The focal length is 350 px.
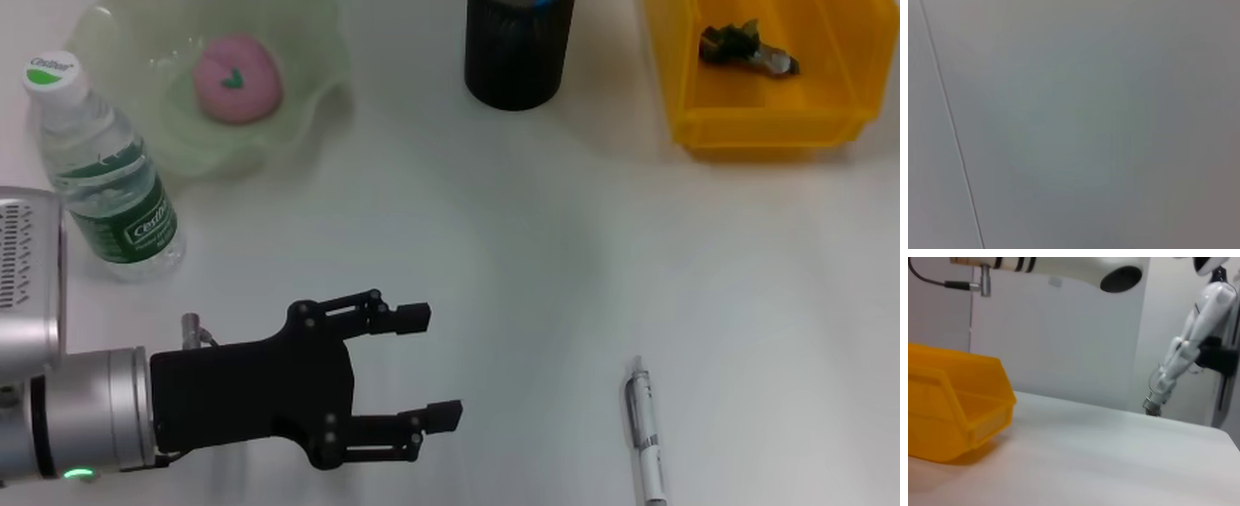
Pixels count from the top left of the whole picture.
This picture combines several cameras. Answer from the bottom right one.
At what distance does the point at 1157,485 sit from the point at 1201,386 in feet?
6.500

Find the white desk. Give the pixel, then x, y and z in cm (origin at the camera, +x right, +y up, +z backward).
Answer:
[1107, 463], at (4.9, -11.7, -50.1)

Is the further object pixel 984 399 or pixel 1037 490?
pixel 984 399

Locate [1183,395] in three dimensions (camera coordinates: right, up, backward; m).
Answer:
(0.733, -0.093, -2.344)

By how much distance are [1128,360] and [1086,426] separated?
0.757 feet

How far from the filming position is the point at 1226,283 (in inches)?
69.23

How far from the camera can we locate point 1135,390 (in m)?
2.453

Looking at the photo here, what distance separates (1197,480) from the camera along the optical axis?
0.486 metres

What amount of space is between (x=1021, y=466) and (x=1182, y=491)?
209 millimetres

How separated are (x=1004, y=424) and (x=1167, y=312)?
2048mm

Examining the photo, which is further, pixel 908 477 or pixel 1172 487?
pixel 1172 487

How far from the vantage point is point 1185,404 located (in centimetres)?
235.2

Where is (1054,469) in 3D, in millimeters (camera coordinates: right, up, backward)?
(-26, -116, -460)

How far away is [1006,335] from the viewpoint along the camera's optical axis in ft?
2.752

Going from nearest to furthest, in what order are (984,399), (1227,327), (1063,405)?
(984,399)
(1063,405)
(1227,327)

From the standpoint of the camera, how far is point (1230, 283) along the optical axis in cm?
203.5

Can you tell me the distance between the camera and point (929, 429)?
42.2cm

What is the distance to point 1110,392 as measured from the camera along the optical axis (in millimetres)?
821

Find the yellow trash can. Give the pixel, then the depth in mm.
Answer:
(948, 412), 406 mm
